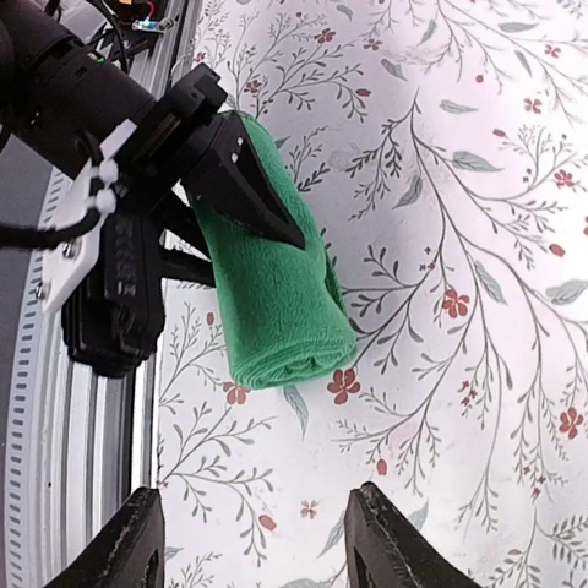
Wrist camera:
**Question:** What depth does the camera see the green towel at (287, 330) at (centimeters)? Use a full sentence.
**Answer:** Measured from the camera, the green towel is 17.2 centimetres away.

**Question:** is the gripper right of the green towel
True or false?
**Answer:** False

